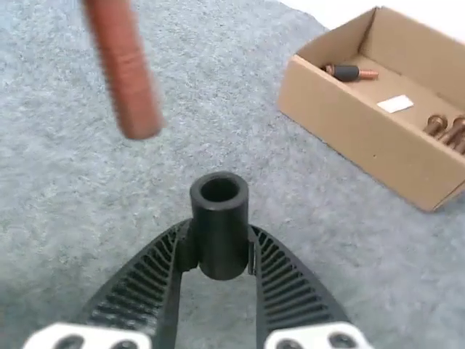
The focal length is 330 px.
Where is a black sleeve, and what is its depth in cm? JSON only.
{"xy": [218, 214], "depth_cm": 10.9}
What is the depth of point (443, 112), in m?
0.396
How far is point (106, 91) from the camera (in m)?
0.350
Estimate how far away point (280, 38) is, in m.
0.451
